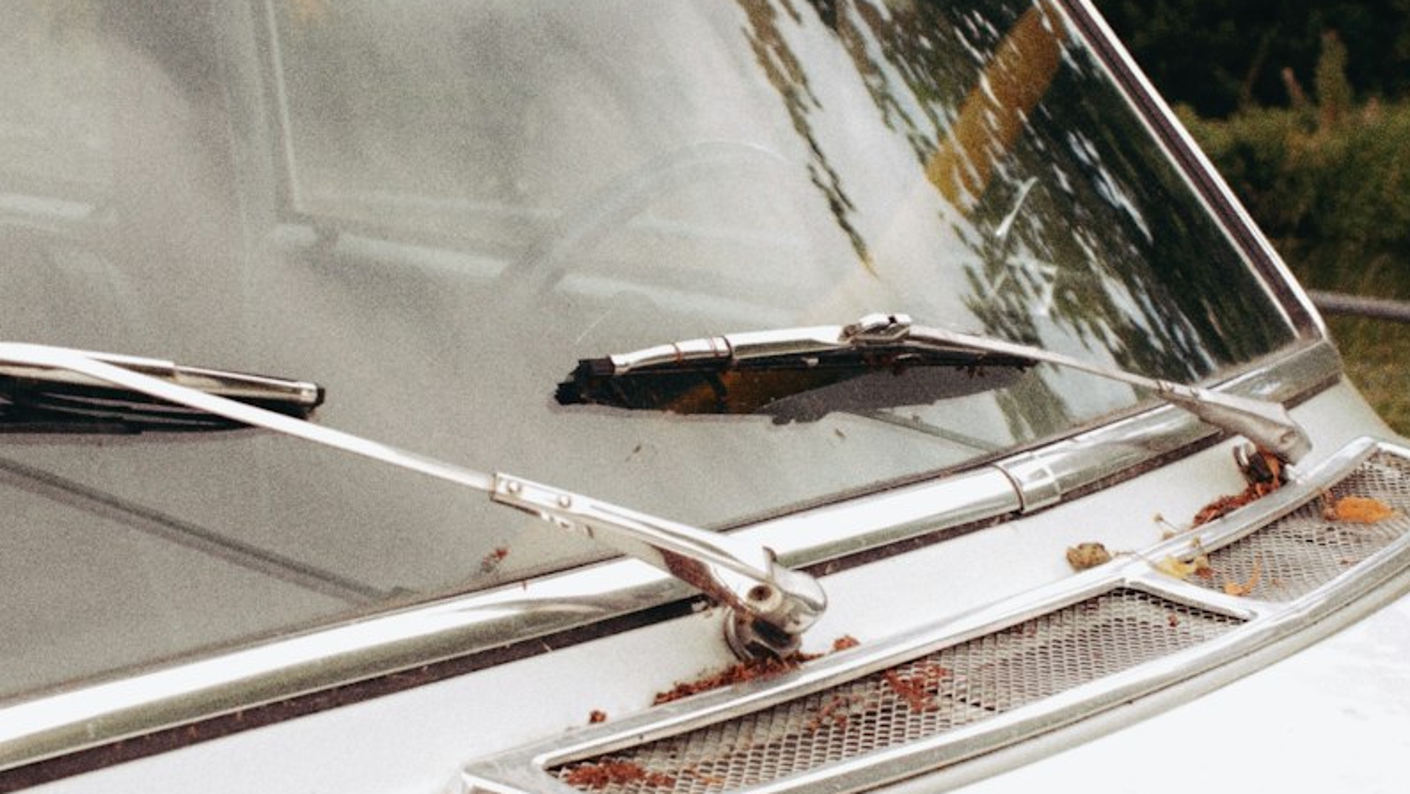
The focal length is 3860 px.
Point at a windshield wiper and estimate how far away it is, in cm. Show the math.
Location: (883, 373)
Opposite edges: (579, 363), (1306, 436)
Span in pixels = √((1306 - 579)² + (436 - 363)²) = 731 px
Physical span ≈ 43.7 cm
Distance = focal length · physical span / span in pixels = 3860 · 43.7 / 731 = 230.8 cm
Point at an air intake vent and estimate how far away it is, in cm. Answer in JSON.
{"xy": [993, 665], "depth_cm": 221.1}
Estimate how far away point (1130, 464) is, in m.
2.476
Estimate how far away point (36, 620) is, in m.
1.957
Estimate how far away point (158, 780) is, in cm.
193.1
